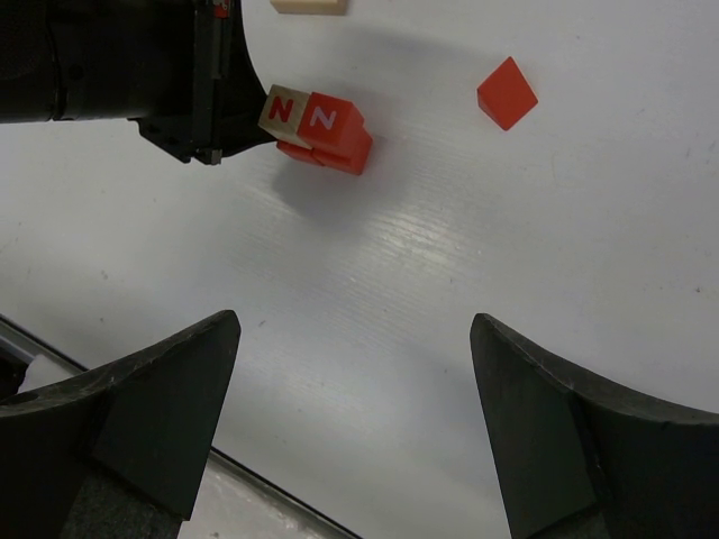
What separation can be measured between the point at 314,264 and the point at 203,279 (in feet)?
0.324

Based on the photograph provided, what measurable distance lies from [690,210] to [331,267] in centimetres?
23.8

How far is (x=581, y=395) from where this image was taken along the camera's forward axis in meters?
0.079

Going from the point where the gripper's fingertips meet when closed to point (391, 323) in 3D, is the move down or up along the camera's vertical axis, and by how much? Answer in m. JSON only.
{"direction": "down", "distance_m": 0.022}

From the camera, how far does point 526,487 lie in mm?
97

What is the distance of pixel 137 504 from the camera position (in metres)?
0.087

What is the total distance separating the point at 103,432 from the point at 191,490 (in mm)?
47

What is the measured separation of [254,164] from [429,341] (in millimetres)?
197

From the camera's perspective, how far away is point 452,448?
0.300 metres

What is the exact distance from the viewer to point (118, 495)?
8.0 centimetres

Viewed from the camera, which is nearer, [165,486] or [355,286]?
[165,486]

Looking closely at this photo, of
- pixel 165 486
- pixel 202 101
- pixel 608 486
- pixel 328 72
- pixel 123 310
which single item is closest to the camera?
pixel 608 486

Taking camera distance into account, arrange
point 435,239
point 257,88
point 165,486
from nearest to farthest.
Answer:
point 165,486, point 257,88, point 435,239

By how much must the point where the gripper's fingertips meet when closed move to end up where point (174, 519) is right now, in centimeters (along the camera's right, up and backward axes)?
(-4.0, -4.1, 4.6)

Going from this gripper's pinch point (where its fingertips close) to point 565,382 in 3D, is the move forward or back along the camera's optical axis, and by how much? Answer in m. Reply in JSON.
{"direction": "back", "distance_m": 0.063}

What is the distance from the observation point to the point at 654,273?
273 mm

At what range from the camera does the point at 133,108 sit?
21.4 centimetres

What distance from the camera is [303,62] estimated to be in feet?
1.144

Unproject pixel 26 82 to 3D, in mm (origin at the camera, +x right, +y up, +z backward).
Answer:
(-133, 72, -170)

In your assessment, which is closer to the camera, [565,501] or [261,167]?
[565,501]

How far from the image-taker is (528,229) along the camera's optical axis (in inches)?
11.61

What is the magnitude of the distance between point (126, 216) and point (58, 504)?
1.221ft

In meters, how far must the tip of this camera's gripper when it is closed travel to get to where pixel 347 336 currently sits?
0.180

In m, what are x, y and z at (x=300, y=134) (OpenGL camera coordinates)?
(-0.044, 0.084, -0.280)

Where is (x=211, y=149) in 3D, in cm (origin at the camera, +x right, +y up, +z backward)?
(-8.6, 6.3, -23.9)

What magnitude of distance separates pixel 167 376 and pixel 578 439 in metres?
0.084

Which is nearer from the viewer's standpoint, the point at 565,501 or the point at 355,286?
the point at 565,501
